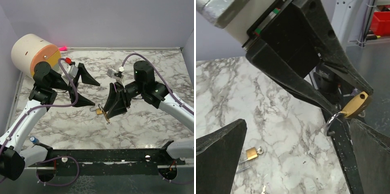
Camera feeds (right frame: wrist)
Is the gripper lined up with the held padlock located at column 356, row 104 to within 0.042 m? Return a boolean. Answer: false
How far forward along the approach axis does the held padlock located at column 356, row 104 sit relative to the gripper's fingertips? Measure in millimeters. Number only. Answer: 38
